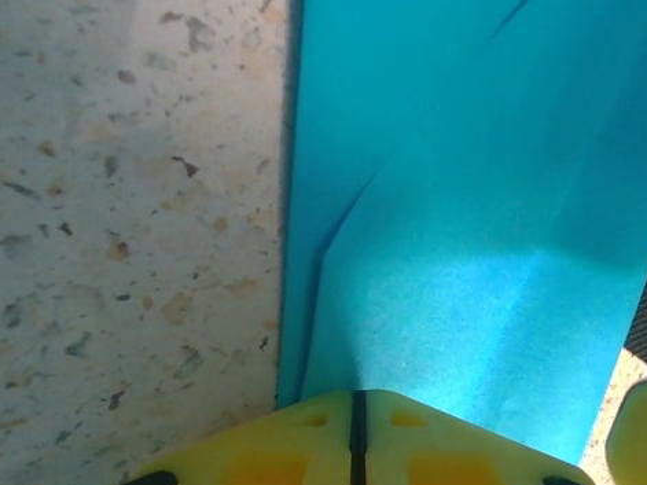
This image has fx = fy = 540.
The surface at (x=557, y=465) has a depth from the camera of 0.06 meters.
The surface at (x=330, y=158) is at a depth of 0.07 meters.
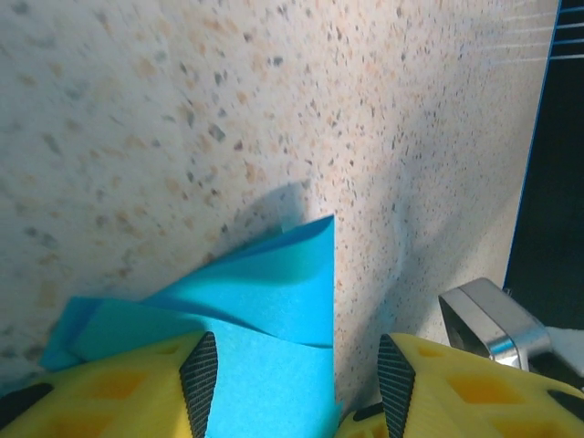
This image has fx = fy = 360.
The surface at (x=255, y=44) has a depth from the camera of 0.09 meters.
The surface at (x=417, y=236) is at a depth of 0.21 meters.
